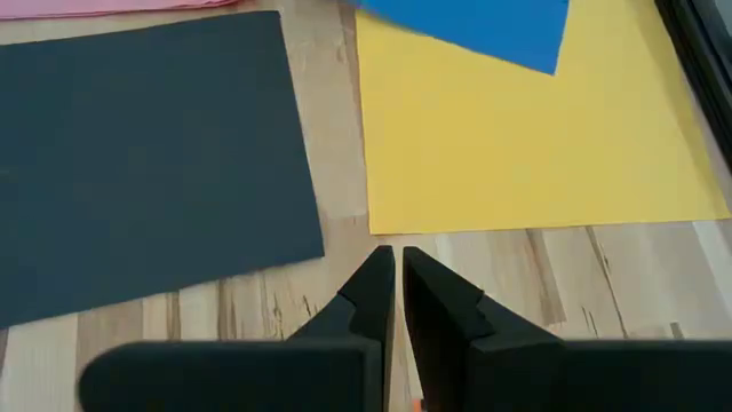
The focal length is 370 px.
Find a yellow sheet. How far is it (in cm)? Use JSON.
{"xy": [516, 136], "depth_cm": 32.1}
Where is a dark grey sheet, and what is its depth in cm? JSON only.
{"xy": [150, 149], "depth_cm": 29.5}
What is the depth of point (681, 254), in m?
0.30
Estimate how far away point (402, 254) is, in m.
0.29
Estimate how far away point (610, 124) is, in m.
0.33
